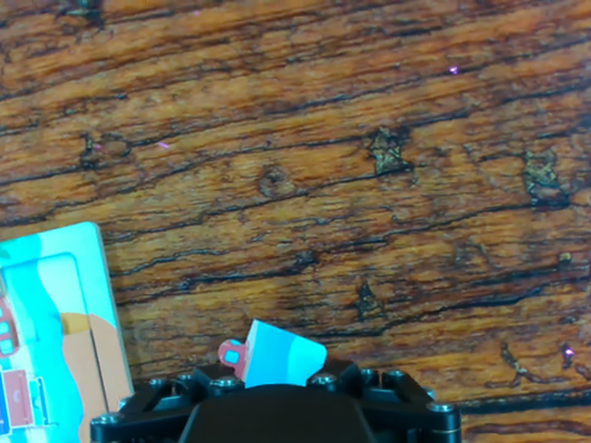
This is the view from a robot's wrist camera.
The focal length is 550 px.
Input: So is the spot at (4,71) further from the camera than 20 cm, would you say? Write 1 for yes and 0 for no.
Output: 1
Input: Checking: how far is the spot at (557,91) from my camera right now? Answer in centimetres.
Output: Approximately 28.5 cm
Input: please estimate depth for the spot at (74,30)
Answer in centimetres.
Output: Approximately 29.1 cm
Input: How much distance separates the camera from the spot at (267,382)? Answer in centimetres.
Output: Approximately 27.5 cm
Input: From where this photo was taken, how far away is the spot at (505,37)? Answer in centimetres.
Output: Approximately 28.7 cm
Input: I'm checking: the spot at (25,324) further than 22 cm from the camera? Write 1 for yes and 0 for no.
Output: 1
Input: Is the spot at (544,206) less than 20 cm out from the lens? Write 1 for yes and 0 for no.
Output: 0
